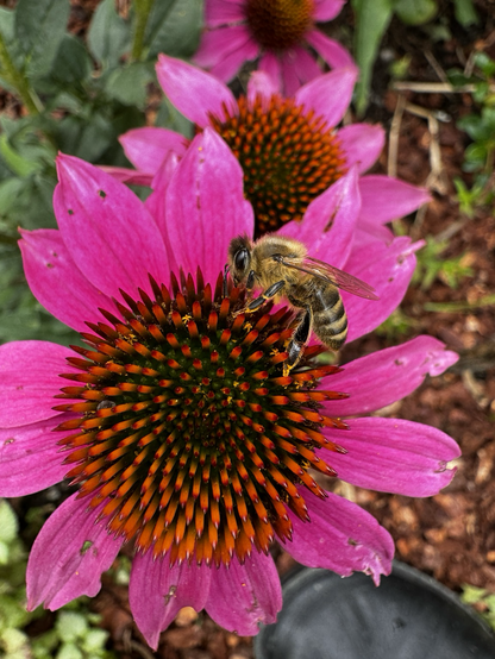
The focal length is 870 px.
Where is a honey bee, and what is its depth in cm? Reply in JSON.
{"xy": [296, 287], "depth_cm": 8.9}
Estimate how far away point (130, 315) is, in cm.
8.4
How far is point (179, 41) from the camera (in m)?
0.12
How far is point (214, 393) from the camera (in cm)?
8.2
